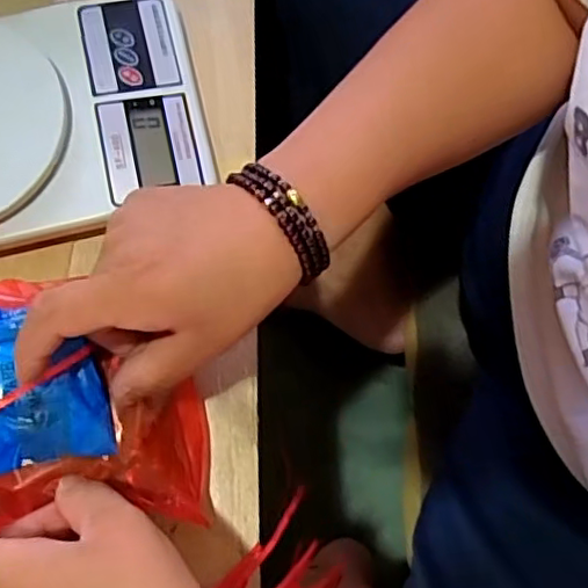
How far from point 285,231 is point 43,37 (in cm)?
22.0

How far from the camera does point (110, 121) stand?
1.302ft

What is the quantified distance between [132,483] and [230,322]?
0.307 ft

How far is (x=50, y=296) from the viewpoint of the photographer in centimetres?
27.3

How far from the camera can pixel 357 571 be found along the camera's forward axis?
25.36 inches

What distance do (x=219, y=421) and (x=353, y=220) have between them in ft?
0.44

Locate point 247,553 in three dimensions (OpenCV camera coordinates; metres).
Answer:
(-0.025, 0.132, 0.362)

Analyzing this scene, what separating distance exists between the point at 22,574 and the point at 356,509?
0.55 m

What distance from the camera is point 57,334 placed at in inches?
10.78

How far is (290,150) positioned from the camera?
1.086ft

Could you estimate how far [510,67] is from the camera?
1.092 feet

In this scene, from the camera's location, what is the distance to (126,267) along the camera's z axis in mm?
276

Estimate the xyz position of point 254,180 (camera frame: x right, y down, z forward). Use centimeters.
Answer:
(-1.9, -5.2, 31.0)

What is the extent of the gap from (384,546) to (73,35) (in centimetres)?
58.2

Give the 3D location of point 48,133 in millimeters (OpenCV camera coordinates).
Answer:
(-144, -93, 387)

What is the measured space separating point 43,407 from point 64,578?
0.08 metres

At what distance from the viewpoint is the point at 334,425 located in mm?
783

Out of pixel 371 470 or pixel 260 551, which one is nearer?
pixel 260 551

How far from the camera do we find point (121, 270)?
0.28 m
